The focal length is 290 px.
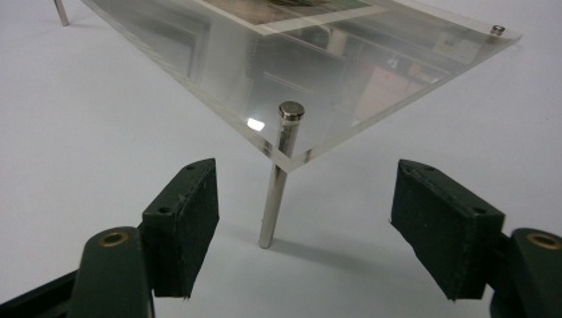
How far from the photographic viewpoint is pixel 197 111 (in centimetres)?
18.5

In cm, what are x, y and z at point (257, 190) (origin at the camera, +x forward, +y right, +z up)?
(14.4, -1.2, -1.6)

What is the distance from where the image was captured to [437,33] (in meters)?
0.227

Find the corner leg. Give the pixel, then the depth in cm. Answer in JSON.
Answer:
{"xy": [276, 200], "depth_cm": 10.1}

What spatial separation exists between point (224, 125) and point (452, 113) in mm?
137

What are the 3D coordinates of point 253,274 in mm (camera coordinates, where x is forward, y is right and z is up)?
(117, -11, -47)

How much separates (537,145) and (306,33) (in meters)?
0.171

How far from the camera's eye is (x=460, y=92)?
0.184 metres

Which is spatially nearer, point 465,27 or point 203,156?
point 203,156

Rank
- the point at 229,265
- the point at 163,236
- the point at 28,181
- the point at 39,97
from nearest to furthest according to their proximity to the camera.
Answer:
the point at 163,236
the point at 229,265
the point at 28,181
the point at 39,97

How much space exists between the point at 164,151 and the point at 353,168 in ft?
0.346

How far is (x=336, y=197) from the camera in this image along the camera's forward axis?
14.0cm

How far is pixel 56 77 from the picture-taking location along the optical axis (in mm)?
219

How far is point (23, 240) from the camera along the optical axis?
133 millimetres

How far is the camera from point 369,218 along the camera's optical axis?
0.432ft

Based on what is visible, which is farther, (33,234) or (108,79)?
(108,79)

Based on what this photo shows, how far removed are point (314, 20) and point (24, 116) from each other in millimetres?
228

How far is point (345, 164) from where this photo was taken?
15.3cm
